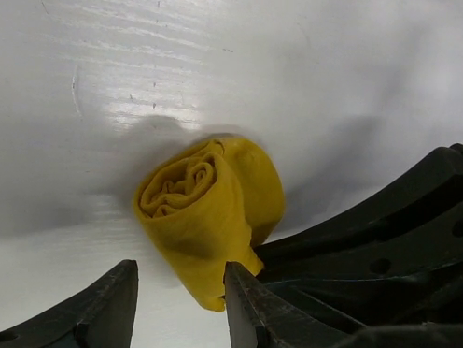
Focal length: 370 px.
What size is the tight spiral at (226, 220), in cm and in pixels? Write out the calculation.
Real size ≈ 7.3 cm
Endpoints: (177, 154), (262, 269)
Apparent size = √((262 − 177)² + (269 − 154)²) = 143 px
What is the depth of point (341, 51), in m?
0.178
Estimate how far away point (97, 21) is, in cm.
12.0
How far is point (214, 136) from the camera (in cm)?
17.0
